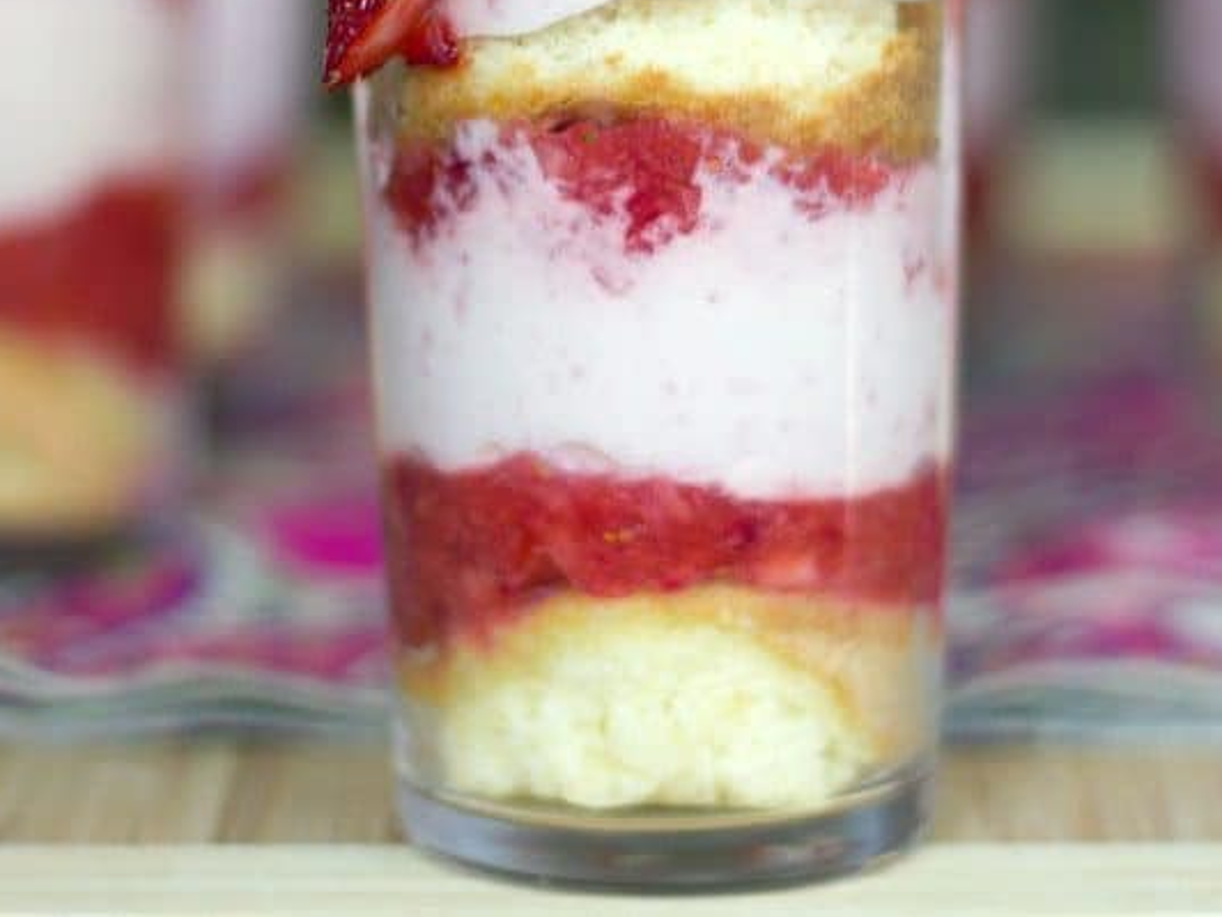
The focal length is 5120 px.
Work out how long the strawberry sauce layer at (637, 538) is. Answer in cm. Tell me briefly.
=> That's around 5.4cm.
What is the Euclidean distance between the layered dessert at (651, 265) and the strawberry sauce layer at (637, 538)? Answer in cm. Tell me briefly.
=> My estimate is 2.7cm.
